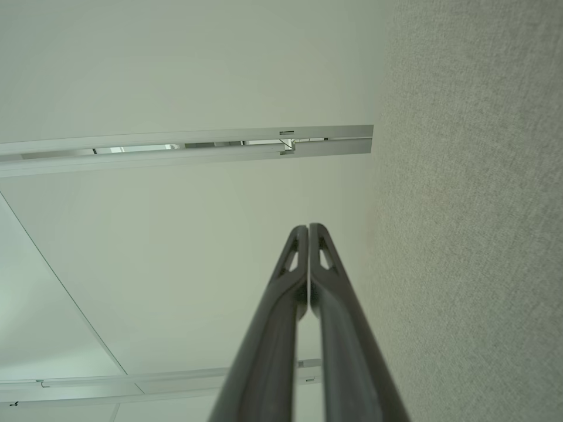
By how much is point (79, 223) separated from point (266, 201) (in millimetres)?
521

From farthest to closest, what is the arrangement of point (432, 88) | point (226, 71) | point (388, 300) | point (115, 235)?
point (115, 235)
point (226, 71)
point (388, 300)
point (432, 88)

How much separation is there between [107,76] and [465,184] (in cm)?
73.1

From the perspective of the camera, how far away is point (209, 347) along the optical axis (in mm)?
1127

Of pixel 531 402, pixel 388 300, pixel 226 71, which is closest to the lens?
pixel 531 402

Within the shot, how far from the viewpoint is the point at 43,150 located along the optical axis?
28.19 inches

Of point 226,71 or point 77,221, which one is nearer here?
point 226,71

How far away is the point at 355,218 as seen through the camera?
2.736ft

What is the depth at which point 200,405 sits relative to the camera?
1177mm

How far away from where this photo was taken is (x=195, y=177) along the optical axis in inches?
29.97

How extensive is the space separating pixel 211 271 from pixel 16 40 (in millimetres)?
721

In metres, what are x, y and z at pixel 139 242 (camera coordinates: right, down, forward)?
(-0.410, 0.091, 0.859)

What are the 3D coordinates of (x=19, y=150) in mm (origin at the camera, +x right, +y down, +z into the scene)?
(-640, -147, 717)

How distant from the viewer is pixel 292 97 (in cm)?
66.2

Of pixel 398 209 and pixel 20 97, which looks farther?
pixel 20 97

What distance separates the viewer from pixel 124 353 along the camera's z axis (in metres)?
1.12

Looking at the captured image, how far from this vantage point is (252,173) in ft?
2.49

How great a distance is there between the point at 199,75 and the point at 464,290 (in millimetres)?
645

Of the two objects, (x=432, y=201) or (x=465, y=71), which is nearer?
(x=465, y=71)

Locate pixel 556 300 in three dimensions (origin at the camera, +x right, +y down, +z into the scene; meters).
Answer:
(0.135, 0.044, 0.131)

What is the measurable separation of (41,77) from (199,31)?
1.211 feet

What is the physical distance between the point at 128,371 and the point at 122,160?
92.8 centimetres

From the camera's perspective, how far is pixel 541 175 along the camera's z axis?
13.5 centimetres
